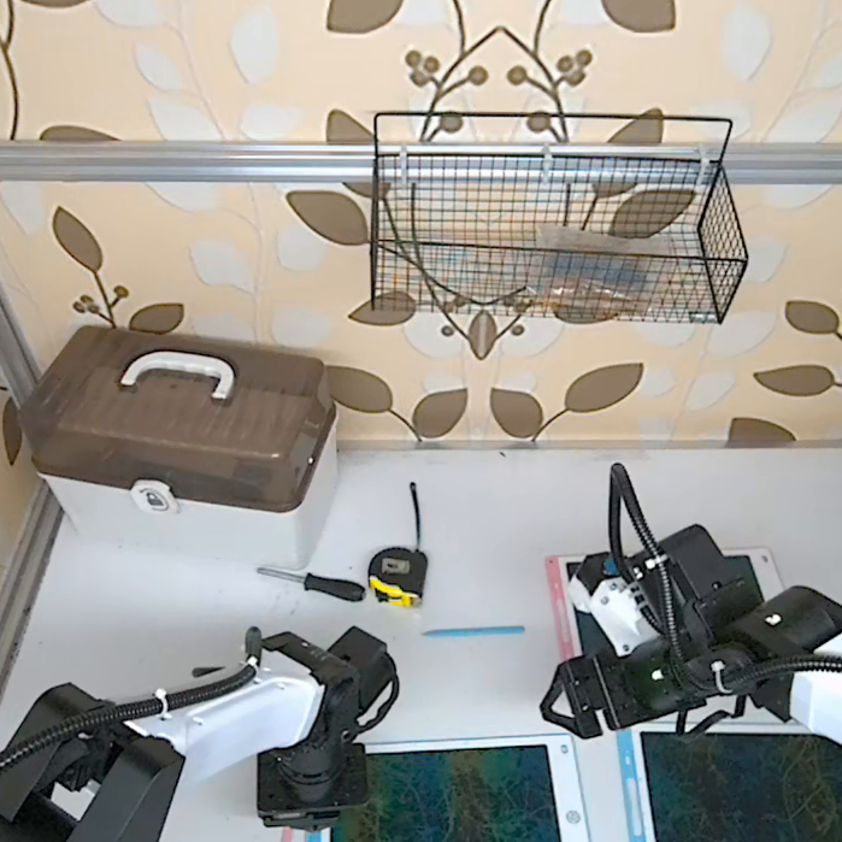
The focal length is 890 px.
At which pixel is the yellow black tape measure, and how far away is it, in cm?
(398, 577), 105.4 cm
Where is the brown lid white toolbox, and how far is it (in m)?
(222, 449), 0.945 m
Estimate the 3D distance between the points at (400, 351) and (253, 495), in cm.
28.0
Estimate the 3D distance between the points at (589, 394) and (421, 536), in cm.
30.4
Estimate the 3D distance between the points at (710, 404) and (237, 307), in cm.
64.2
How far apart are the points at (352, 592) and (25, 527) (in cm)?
49.1
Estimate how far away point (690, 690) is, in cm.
67.4
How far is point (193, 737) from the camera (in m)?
0.528
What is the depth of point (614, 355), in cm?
114.9
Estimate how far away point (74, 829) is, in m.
0.501
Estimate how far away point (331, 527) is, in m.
1.145
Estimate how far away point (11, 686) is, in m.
1.018
